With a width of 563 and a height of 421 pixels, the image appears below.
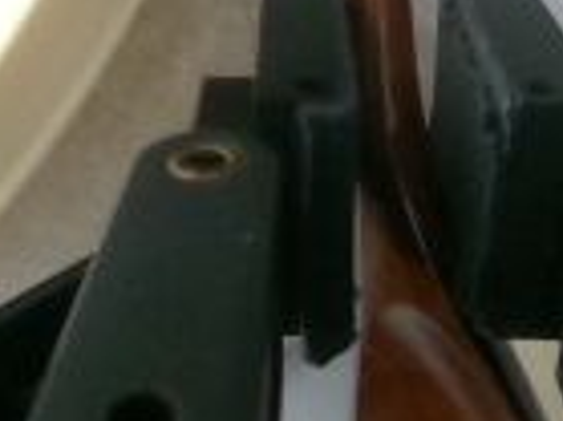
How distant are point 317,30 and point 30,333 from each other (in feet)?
0.156

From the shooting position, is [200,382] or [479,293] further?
[479,293]

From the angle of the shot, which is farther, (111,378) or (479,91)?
(479,91)

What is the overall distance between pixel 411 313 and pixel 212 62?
0.329 ft

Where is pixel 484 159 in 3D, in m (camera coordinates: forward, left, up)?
(0.088, -0.020, 0.005)

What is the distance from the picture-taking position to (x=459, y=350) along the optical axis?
9.9 centimetres

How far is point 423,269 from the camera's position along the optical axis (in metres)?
0.104

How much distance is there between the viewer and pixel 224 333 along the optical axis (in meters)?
0.062

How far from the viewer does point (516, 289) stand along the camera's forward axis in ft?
0.301

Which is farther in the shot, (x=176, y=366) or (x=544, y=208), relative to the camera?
(x=544, y=208)

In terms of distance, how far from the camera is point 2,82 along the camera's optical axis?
0.154m

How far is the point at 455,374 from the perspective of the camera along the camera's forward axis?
0.098 meters

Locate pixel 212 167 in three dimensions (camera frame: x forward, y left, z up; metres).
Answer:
(0.085, 0.006, 0.004)

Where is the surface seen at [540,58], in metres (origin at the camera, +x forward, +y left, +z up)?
(0.089, -0.027, 0.016)

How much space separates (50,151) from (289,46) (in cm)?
7.8

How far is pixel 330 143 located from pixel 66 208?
0.368ft

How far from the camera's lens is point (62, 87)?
15.8 cm

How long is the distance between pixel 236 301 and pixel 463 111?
42 mm

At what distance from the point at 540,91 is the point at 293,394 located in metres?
0.207

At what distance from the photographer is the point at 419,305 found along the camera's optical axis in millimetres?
102

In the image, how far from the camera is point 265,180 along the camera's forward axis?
3.11 inches
